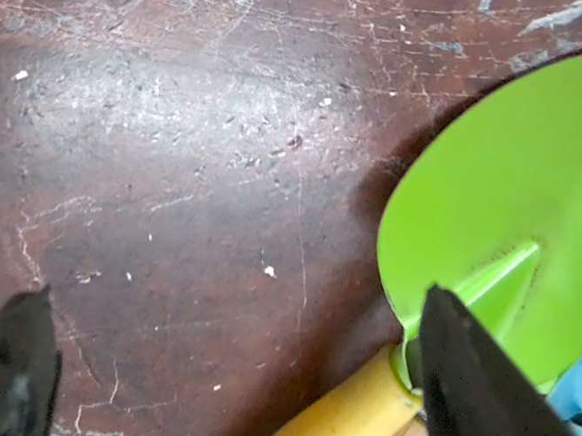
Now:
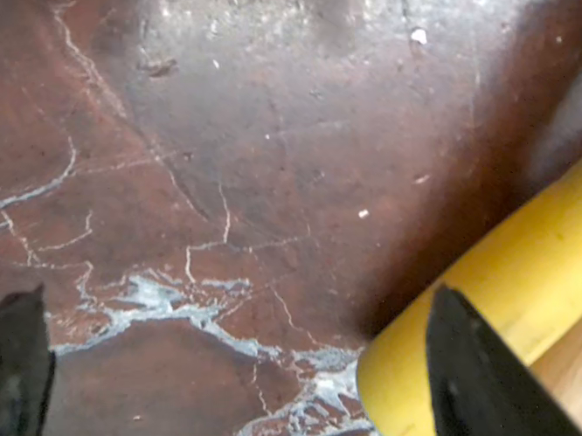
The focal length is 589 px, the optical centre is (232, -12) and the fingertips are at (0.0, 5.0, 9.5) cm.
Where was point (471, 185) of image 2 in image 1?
[294, 372]
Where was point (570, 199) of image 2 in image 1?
[341, 404]
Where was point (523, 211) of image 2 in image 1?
[322, 400]
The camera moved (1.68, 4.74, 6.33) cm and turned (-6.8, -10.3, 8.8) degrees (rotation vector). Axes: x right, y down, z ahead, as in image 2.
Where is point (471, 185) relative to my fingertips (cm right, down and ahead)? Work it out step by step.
Match in image 1: (294, 372)
Lens distortion: small, but non-square pixels can throw off triangulation
Depth ≈ 14.5 cm
Right of the camera ≈ 5.9 cm
Down from the camera ≈ 4.6 cm
Offset = (right, down, depth) - fingertips = (5.9, 4.6, 14.5) - (0.0, 5.0, 9.5) = (5.9, -0.4, 5.0) cm
Between the fingers? no
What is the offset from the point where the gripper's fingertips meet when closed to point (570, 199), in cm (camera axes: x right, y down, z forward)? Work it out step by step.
Match in image 1: (341, 404)
Lens distortion: small, but non-square pixels can throw off triangulation
Depth ≈ 12.5 cm
Right of the camera ≈ 7.2 cm
Down from the camera ≈ 4.2 cm
Offset = (right, down, depth) - fingertips = (7.2, 4.2, 12.5) - (0.0, 5.0, 9.5) = (7.2, -0.8, 3.0) cm
Between the fingers? no
